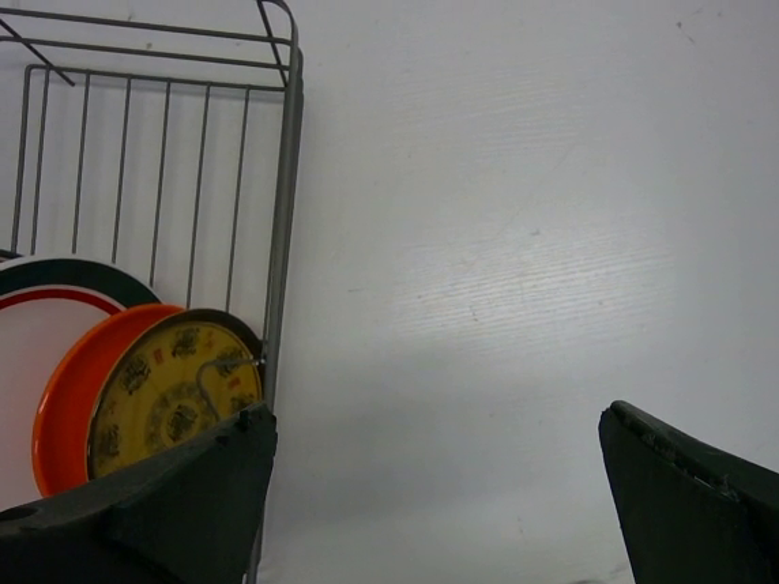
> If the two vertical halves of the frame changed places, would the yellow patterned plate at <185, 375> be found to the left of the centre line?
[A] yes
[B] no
B
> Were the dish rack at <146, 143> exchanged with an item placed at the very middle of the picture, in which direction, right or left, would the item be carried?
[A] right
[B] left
B
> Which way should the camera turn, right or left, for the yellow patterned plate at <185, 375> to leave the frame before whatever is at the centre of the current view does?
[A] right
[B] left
A
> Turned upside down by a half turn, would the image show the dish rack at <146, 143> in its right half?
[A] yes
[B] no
A
